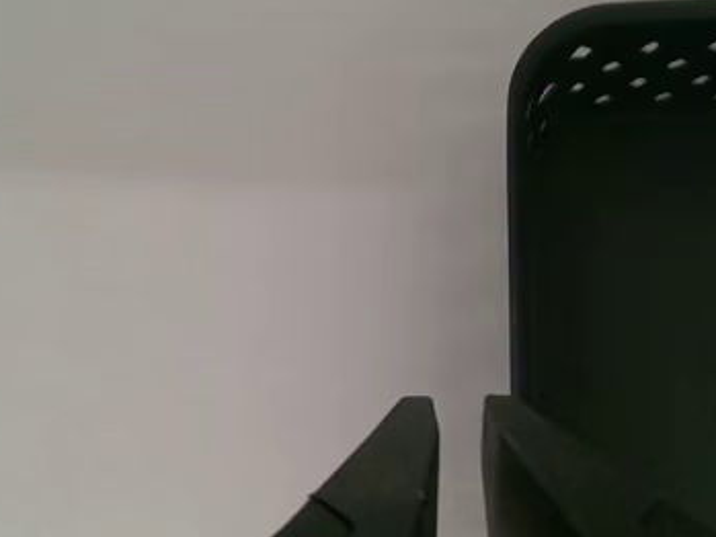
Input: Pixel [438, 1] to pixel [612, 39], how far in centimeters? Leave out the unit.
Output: 8.3
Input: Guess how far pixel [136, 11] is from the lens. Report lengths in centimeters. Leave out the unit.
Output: 30.1
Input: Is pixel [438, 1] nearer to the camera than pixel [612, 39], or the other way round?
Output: pixel [612, 39]
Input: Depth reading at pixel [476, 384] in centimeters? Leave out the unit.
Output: 25.5
